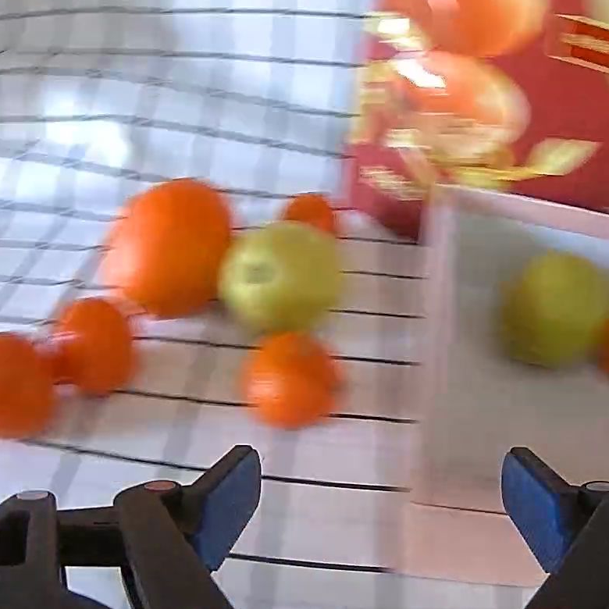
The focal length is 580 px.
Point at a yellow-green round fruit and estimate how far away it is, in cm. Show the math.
Pixel: (283, 271)
Edges: (220, 281), (341, 272)
Apparent size = sqrt((341 - 220)^2 + (281 - 272)^2) = 121 px
Real size ≈ 5.9 cm
Distance = focal length * real size / apparent size = 580 * 5.9 / 121 = 28.3 cm
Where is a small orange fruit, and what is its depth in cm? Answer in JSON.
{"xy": [5, 394], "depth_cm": 20.9}
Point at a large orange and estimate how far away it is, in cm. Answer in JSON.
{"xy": [170, 236], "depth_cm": 27.0}
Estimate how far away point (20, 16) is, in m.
0.36
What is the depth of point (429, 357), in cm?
21.5
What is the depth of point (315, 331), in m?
0.32
